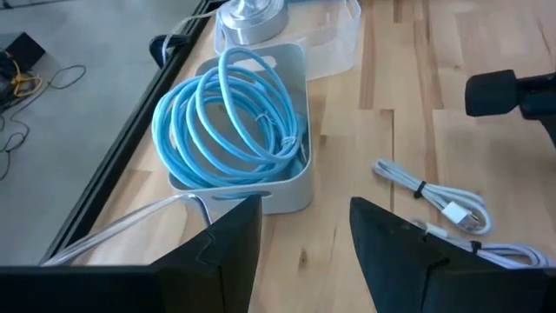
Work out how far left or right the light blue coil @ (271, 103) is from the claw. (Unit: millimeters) left 22 mm
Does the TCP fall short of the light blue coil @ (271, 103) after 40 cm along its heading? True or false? false
